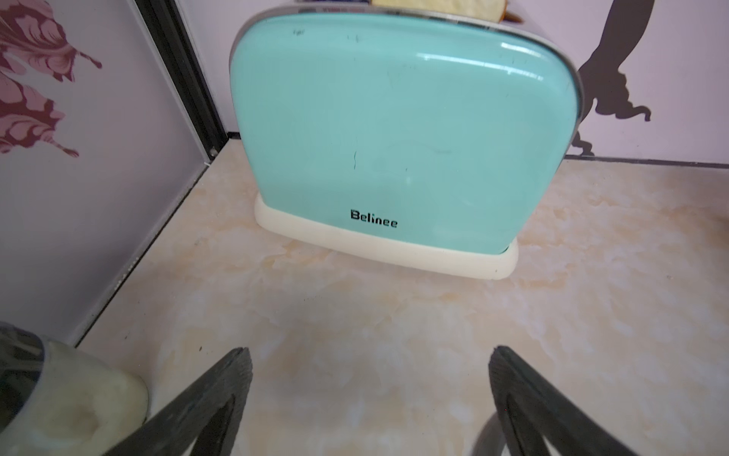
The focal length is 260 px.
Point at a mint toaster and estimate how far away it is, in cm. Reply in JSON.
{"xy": [408, 116], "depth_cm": 15.9}
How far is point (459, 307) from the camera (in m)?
0.240
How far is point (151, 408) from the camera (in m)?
0.180
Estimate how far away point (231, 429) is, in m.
0.088
